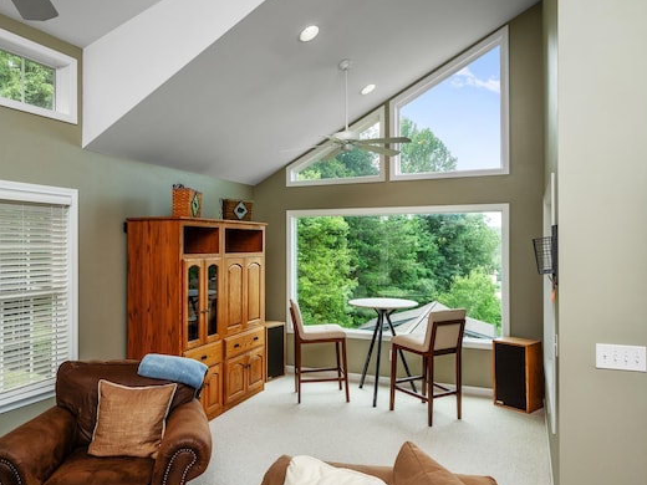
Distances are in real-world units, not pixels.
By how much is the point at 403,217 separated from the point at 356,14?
2.49 meters

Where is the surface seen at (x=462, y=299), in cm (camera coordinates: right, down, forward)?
(151, 62, 530)

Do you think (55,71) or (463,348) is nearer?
(55,71)

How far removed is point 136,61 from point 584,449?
354 cm

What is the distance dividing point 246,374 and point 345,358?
1.02 meters

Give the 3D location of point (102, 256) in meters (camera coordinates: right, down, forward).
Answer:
(-1.78, 0.12, 3.76)

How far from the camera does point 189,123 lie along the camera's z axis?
13.0 feet

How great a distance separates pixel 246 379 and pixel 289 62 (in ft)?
10.1

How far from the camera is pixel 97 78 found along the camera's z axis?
3489 millimetres

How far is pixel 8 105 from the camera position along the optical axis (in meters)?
3.00

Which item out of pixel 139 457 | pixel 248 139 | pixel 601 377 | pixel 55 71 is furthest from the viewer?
pixel 248 139

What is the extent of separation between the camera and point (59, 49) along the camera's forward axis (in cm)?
335

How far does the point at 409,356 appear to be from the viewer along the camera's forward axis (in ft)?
17.7

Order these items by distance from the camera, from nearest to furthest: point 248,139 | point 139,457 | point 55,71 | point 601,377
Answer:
point 601,377
point 139,457
point 55,71
point 248,139

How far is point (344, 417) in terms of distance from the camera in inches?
173

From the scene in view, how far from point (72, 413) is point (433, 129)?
4381mm

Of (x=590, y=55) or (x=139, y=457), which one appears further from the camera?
(x=139, y=457)

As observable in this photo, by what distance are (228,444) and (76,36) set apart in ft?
10.7

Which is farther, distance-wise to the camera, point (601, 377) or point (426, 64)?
point (426, 64)

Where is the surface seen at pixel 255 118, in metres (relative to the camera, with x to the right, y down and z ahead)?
(-0.64, -1.16, 4.44)

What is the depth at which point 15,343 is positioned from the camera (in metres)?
3.12

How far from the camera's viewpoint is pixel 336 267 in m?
5.88

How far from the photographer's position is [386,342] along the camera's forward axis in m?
5.51
